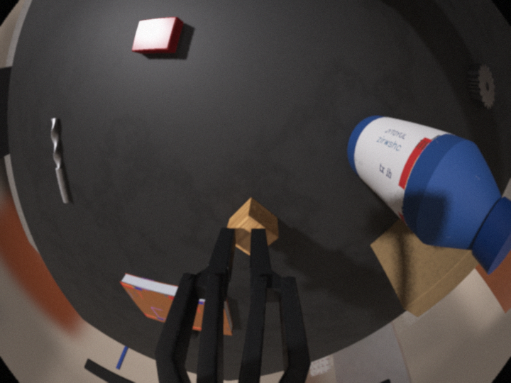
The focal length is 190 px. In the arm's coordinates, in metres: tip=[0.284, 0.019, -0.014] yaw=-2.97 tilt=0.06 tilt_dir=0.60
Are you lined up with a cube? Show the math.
Cube: at (253, 219)
Going straight down, the gripper lands at: (244, 230)
Offset right in the image ≈ 0.007 m
Offset up in the image ≈ 0.010 m
Image right, in the arm's axes = (cos(yaw), sin(yaw)) = (cos(-2.97), sin(-2.97)) = (-0.985, -0.171)
Image up, in the arm's axes = (-sin(yaw), cos(yaw)) = (0.171, -0.985)
Move = offset right × image right + offset up × image up = 0.007 × (-0.985, -0.171) + 0.010 × (0.171, -0.985) = (-0.005, -0.011) m
New position = tip + move = (0.284, 0.019) + (-0.005, -0.011) = (0.279, 0.008) m
Distance to move = √((-0.005)² + (-0.011)²) = 0.012 m
Lined up (within 0.02 m)? 0.012 < 0.02, so yes
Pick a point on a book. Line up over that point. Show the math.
Book: at (161, 299)
Going straight down, the gripper lands at: (244, 230)
Offset right in the image ≈ -0.139 m
Offset up in the image ≈ -0.162 m
Image right, in the arm's axes = (cos(yaw), sin(yaw)) = (cos(-2.97), sin(-2.97)) = (-0.985, -0.171)
Image up, in the arm's axes = (-sin(yaw), cos(yaw)) = (0.171, -0.985)
Move = offset right × image right + offset up × image up = -0.139 × (-0.985, -0.171) + (-0.162) × (0.171, -0.985) = (0.109, 0.183) m
New position = tip + move = (0.284, 0.019) + (0.109, 0.183) = (0.393, 0.202) m
Distance to move = √(0.109² + 0.183²) = 0.213 m
Already lined up (within 0.02 m)? 0.213 ≥ 0.02, so no
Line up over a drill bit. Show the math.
Drill bit: at (58, 161)
Going straight down, the gripper lands at: (244, 230)
Offset right in the image ≈ -0.263 m
Offset up in the image ≈ 0.061 m
Image right, in the arm's axes = (cos(yaw), sin(yaw)) = (cos(-2.97), sin(-2.97)) = (-0.985, -0.171)
Image up, in the arm's axes = (-sin(yaw), cos(yaw)) = (0.171, -0.985)
Move = offset right × image right + offset up × image up = -0.263 × (-0.985, -0.171) + 0.061 × (0.171, -0.985) = (0.269, -0.015) m
New position = tip + move = (0.284, 0.019) + (0.269, -0.015) = (0.553, 0.004) m
Distance to move = √(0.269² + (-0.015)²) = 0.269 m
Already lined up (within 0.02 m)? 0.269 ≥ 0.02, so no
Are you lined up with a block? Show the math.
Block: at (157, 35)
Going straight down, the gripper lands at: (244, 230)
Offset right in the image ≈ -0.067 m
Offset up in the image ≈ 0.156 m
Image right, in the arm's axes = (cos(yaw), sin(yaw)) = (cos(-2.97), sin(-2.97)) = (-0.985, -0.171)
Image up, in the arm's axes = (-sin(yaw), cos(yaw)) = (0.171, -0.985)
Move = offset right × image right + offset up × image up = -0.067 × (-0.985, -0.171) + 0.156 × (0.171, -0.985) = (0.093, -0.142) m
New position = tip + move = (0.284, 0.019) + (0.093, -0.142) = (0.377, -0.123) m
Distance to move = √(0.093² + (-0.142)²) = 0.170 m
Lined up (within 0.02 m)? 0.170 ≥ 0.02, so no
